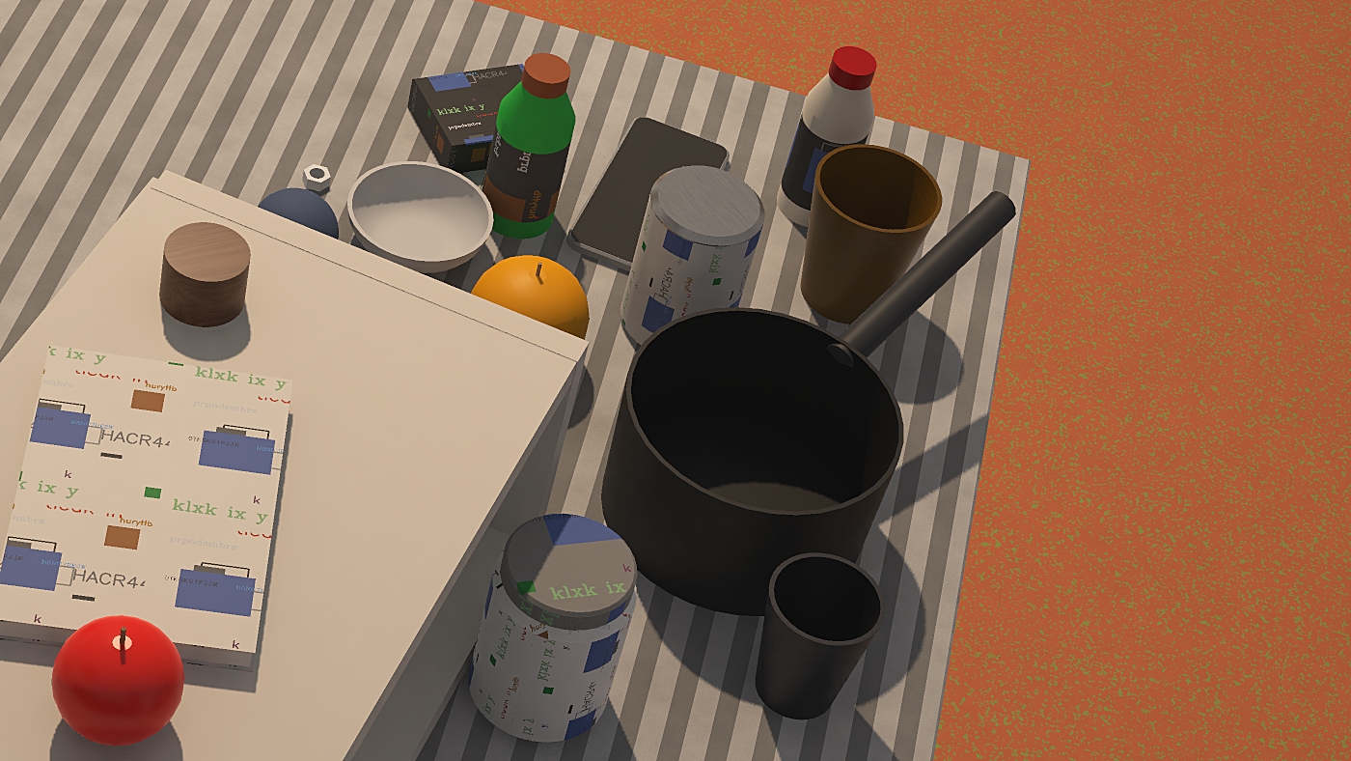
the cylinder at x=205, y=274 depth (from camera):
5.0 feet
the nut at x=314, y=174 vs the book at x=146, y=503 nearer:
the book
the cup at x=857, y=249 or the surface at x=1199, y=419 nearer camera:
the cup at x=857, y=249
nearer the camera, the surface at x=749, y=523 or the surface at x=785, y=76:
the surface at x=749, y=523
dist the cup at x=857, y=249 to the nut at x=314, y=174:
1.2 feet
